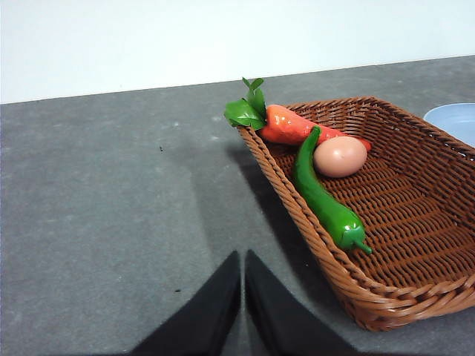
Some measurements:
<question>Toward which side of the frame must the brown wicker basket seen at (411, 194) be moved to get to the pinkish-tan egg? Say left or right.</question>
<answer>left</answer>
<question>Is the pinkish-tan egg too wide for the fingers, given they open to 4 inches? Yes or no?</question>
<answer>no</answer>
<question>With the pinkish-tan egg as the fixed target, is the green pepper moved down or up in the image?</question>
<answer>up</answer>
